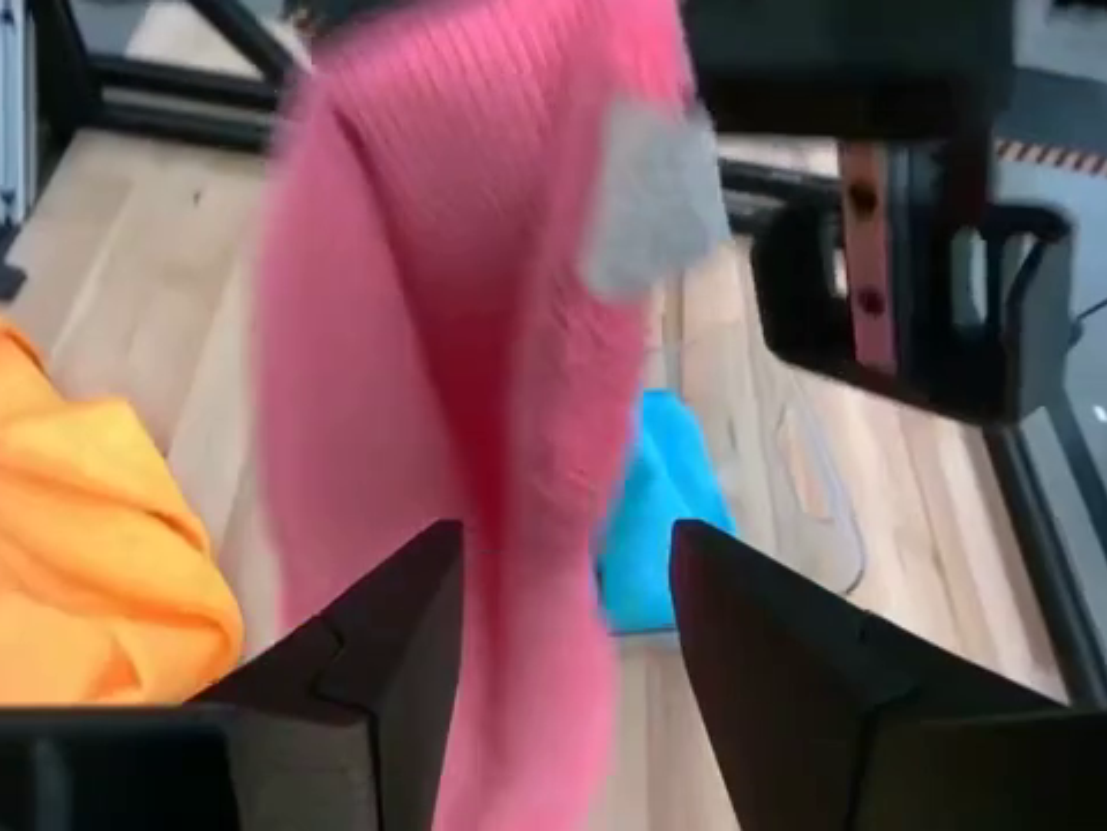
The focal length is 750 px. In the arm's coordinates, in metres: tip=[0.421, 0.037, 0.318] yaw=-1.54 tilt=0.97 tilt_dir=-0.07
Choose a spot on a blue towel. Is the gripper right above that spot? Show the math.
Blue towel: pixel (669, 492)
Spot straight below the gripper: (435, 820)
Offset right in the picture: about 0.124 m
Offset up in the picture: about 0.166 m
Picture right, in the arm's axes = (cos(yaw), sin(yaw)) = (cos(-1.54), sin(-1.54)) = (0.031, -1.000)
Picture up, in the arm's axes = (-sin(yaw), cos(yaw)) = (1.000, 0.031)
Move = offset right * picture right + offset up * picture up = 0.124 * (0.031, -1.000) + 0.166 * (1.000, 0.031) = (0.170, -0.119) m
Goal = tip + move = (0.421, 0.037) + (0.170, -0.119) = (0.591, -0.082) m
Length of the move = sqrt(0.170^2 + (-0.119)^2) = 0.208 m
Lined up (within 0.02 m)? 0.208 >= 0.02, so no
